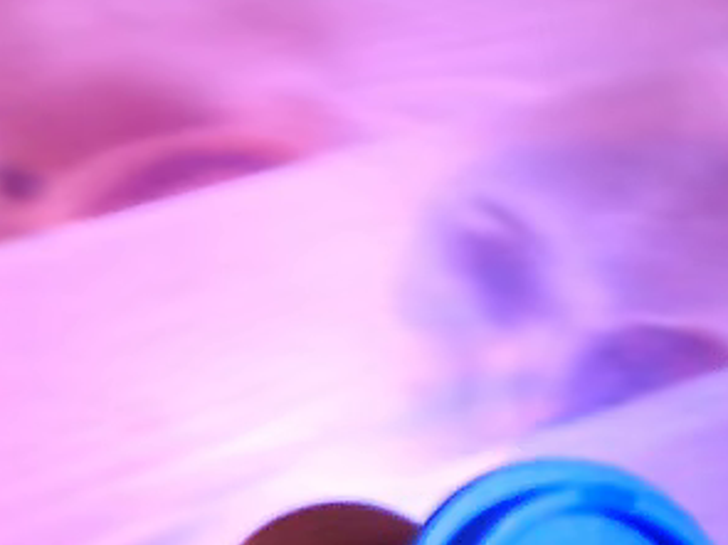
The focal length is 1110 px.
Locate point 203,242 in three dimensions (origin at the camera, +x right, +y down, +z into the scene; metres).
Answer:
(-0.023, -0.004, 0.159)

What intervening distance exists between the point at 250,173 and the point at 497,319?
0.138 feet

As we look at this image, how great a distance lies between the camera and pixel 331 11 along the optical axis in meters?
0.176

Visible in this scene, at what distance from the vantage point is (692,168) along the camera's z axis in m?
0.185

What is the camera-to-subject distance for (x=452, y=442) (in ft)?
0.522

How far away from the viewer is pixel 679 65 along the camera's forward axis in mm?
190

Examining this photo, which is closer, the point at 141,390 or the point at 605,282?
the point at 141,390

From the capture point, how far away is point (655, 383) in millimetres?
171

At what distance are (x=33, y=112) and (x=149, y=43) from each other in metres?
0.020

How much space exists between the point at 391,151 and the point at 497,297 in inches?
1.06

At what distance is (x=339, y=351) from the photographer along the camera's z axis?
15.9 cm

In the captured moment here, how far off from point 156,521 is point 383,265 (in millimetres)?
50

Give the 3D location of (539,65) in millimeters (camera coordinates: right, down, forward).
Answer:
(27, -32, 183)

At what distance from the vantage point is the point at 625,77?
18.7cm

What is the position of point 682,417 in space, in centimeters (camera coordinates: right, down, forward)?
(4.7, 2.2, 17.1)

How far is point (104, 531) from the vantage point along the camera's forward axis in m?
0.142

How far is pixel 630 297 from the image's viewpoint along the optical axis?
17.5 centimetres

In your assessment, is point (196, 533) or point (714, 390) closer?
point (196, 533)

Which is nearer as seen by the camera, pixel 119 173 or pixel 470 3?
pixel 119 173

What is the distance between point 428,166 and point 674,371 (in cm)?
4.8

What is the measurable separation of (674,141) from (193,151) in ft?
0.251
